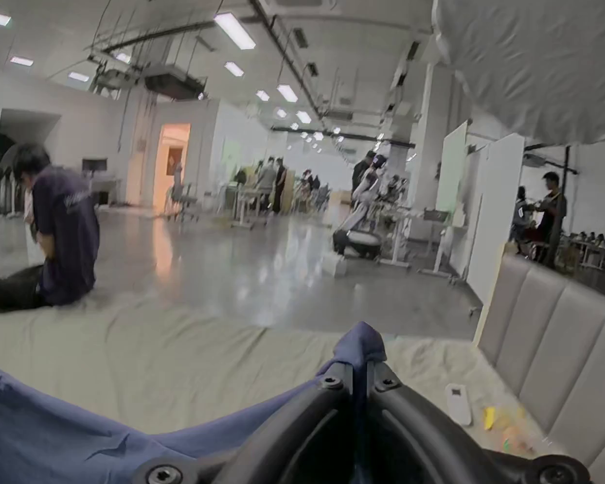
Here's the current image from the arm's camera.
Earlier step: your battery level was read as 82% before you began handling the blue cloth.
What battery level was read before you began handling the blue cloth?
82%
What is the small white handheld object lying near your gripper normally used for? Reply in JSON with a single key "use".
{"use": "controlling a device from a distance"}
Estimate how far the spot at pixel x=532, y=354 lies from the white remote at x=456, y=401 in the physical scene. [metres] Tell me briefly.
Around 0.23m, point to point.
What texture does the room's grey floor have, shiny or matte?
Shiny and reflective
Does the spot at pixel x=457, y=225 or the white remote at x=456, y=401 sit farther from the camera? Answer in a sentence.
My answer is the spot at pixel x=457, y=225.
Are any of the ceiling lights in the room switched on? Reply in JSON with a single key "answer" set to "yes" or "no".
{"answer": "yes"}
